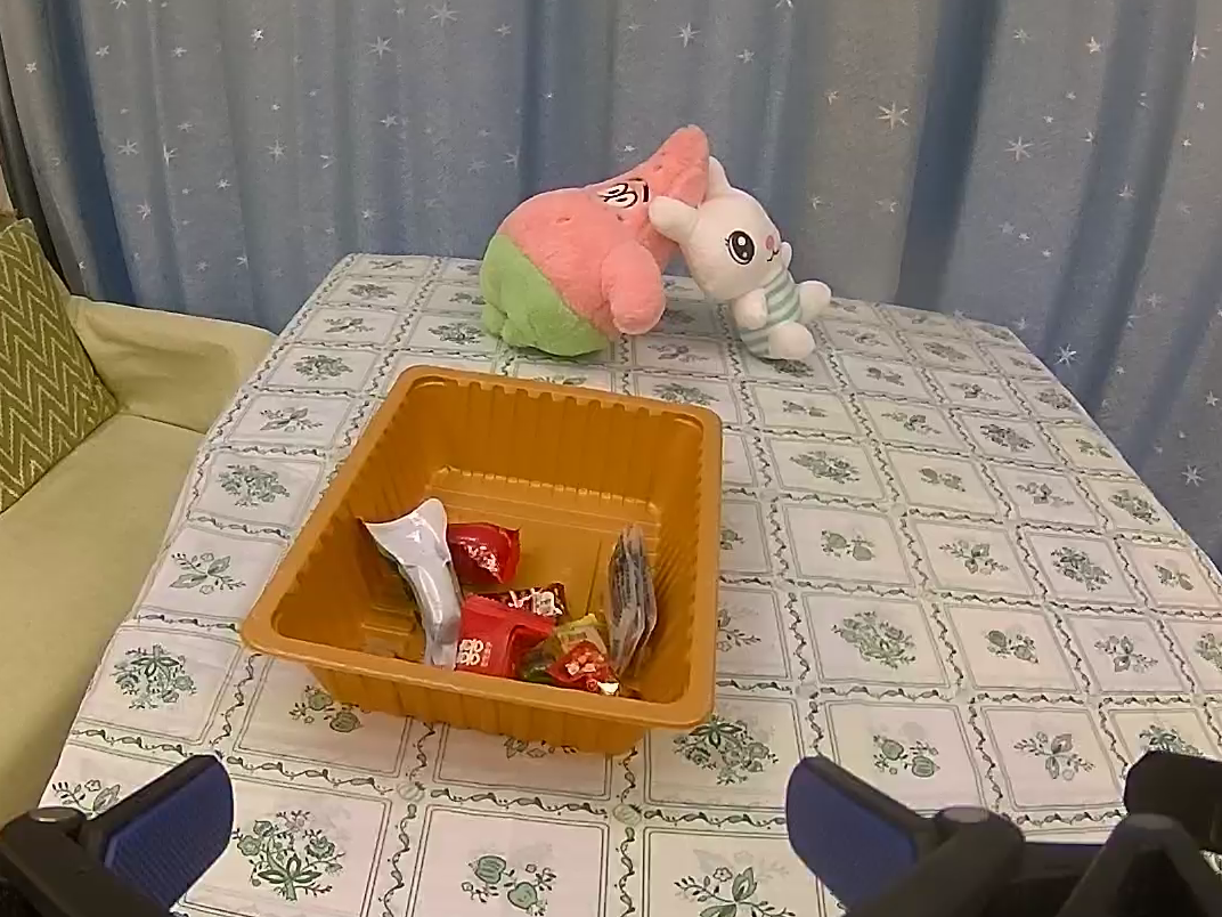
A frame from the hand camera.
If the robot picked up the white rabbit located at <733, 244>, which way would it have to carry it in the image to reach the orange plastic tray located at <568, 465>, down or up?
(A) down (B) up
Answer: (A) down
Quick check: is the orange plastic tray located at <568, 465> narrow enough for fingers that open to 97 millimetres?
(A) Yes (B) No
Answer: (B) No
